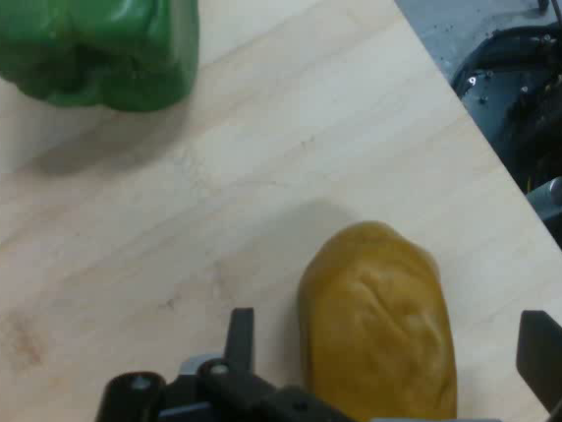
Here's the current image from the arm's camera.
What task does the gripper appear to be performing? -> Reaching to grasp an object
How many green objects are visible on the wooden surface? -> One
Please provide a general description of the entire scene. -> A light wooden surface holds a glossy green object resembling a bell pepper at the upper left and a smooth, brownish-yellow, potato-like object near the bottom. Dark gripper parts extend into view along the lower edge, on either side of the brownish-yellow object. Beyond the edge of the surface, at the upper right, there is a grey area with dark equipment.
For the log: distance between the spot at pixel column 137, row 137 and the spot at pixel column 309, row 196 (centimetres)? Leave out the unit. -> 7.4
